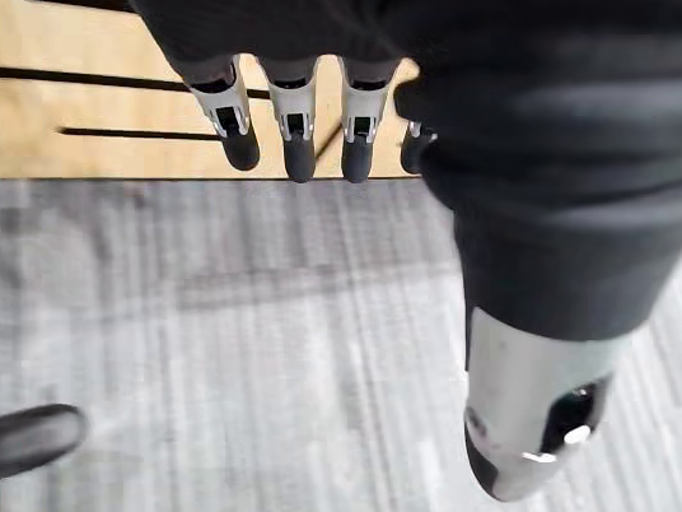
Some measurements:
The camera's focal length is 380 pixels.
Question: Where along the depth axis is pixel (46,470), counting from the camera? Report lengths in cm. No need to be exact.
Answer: That's 43 cm.

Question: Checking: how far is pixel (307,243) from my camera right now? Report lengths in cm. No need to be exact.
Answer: Depth: 66 cm.

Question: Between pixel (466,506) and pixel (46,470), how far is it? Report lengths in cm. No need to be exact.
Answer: 62 cm or so.

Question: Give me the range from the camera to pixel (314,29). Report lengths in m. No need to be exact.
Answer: Its depth is about 0.08 m.

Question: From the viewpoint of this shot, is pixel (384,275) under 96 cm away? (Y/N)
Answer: Y

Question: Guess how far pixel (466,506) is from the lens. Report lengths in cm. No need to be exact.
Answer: The depth is 64 cm.

